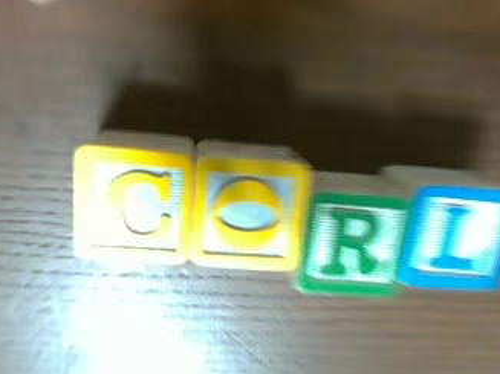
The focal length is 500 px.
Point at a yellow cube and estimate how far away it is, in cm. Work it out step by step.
Pixel: (253, 179)
Opposite edges: (195, 202), (307, 210)
Size in the image = √((307 − 195)² + (210 − 202)²) = 112 px
Real size ≈ 2.9 cm
Distance = focal length × real size ÷ size in the image = 500 × 2.9 ÷ 112 = 12.9 cm
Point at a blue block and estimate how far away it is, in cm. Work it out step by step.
Pixel: (464, 219)
Opposite edges: (456, 289), (465, 187)
Size in the image = √((465 − 456)² + (289 − 187)²) = 102 px
Real size ≈ 3.0 cm
Distance = focal length × real size ÷ size in the image = 500 × 3.0 ÷ 102 = 14.7 cm
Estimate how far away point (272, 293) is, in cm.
17.4
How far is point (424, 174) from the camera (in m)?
0.156
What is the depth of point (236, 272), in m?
0.169
